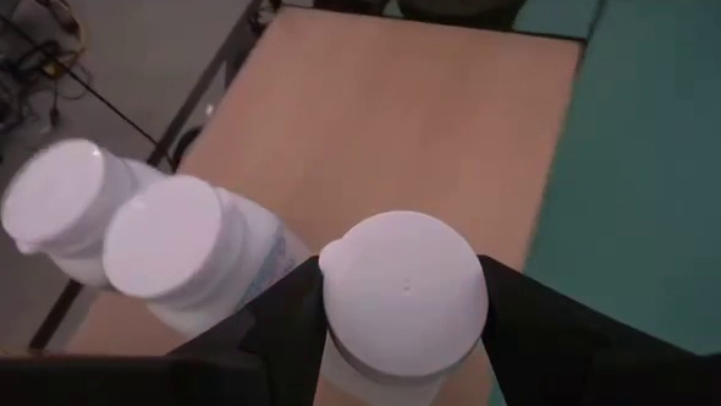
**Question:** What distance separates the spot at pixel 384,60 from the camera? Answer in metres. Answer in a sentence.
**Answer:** Looking through the camera, the spot at pixel 384,60 is about 0.231 metres away.

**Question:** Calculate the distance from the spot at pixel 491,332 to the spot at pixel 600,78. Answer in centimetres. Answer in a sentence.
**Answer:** The distance of the spot at pixel 491,332 from the spot at pixel 600,78 is about 36.2 centimetres.

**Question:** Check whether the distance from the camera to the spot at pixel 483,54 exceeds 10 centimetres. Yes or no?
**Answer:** yes

